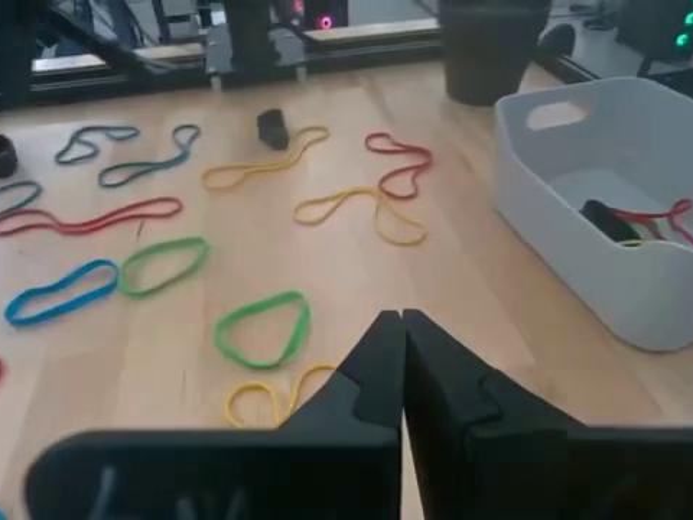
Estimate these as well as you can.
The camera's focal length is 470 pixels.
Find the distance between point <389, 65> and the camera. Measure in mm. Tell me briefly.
The camera is separated from point <389, 65> by 641 mm.

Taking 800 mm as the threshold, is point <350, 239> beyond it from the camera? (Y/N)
N

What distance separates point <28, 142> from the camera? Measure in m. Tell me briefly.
Point <28, 142> is at a depth of 0.510 m.

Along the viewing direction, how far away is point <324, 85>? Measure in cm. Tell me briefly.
Point <324, 85> lies at roughly 59.5 cm from the camera.

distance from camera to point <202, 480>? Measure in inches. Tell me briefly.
In this image, the depth of point <202, 480> is roughly 1.4 in.

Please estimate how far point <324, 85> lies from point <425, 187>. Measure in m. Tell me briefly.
The distance from point <324, 85> to point <425, 187> is 0.262 m.

